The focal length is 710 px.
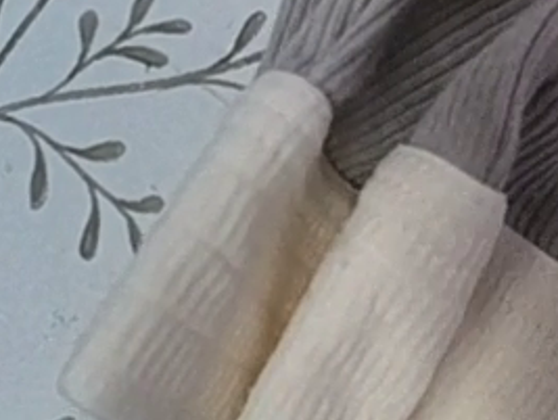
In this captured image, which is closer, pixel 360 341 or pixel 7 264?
pixel 360 341

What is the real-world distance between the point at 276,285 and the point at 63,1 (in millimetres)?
67

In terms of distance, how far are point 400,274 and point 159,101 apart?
0.182 feet

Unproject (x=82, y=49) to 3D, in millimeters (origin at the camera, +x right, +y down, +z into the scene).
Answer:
(-31, -26, 109)

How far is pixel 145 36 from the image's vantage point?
0.109 m

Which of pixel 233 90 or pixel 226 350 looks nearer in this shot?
pixel 226 350

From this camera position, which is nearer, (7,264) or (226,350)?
(226,350)

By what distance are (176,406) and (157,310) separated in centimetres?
1.0

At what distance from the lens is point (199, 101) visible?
0.108 m

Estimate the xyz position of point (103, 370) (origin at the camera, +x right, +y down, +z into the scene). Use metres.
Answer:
(-0.017, 0.016, 0.066)

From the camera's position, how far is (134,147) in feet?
0.350

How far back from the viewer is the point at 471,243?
6.8 centimetres

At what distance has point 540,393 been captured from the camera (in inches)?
2.93

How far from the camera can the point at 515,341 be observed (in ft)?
0.247

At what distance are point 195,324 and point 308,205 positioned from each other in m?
0.017

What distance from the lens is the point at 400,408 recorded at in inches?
2.67

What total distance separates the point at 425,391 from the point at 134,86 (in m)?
0.064

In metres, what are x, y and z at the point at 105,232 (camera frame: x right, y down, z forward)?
(-0.026, 0.004, 0.105)

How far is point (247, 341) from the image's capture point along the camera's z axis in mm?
71

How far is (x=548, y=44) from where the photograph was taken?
0.066 m

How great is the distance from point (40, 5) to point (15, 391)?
63 mm
